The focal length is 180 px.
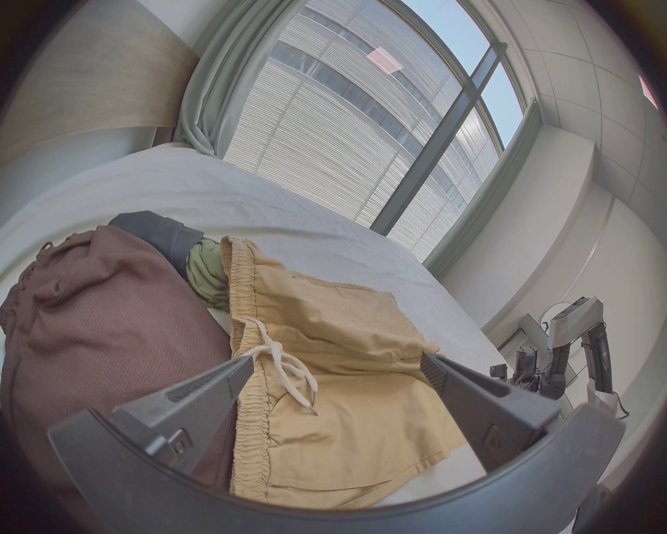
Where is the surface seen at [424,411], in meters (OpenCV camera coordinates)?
(0.147, 0.231, 0.219)

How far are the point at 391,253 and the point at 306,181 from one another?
0.752 meters

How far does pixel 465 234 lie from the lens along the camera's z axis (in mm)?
1665

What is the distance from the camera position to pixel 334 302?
1.165ft

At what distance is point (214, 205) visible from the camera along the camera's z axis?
0.401 metres

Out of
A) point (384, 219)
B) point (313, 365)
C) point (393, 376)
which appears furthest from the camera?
point (384, 219)

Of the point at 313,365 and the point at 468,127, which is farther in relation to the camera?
the point at 468,127

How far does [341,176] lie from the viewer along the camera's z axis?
1224mm

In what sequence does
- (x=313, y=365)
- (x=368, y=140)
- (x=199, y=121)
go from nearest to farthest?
1. (x=313, y=365)
2. (x=199, y=121)
3. (x=368, y=140)

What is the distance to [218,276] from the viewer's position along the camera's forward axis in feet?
0.710

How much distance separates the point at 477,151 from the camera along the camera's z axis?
128.0cm

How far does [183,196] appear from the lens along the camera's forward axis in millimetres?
349

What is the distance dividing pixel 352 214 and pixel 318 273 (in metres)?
1.140

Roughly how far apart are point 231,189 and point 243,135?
61.4 centimetres

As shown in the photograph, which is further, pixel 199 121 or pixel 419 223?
pixel 419 223

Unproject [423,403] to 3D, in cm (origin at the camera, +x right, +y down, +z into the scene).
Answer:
(15.0, 22.5, 23.3)

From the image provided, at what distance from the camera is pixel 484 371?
468 mm

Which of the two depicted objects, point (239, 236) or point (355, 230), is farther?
point (355, 230)

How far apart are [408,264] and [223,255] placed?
1073 millimetres

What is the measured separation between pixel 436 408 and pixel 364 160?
141.0cm

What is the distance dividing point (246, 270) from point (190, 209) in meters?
0.283

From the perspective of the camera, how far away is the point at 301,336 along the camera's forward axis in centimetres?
20.6

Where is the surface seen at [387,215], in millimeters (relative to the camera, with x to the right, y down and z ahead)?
(470, -444, 1475)
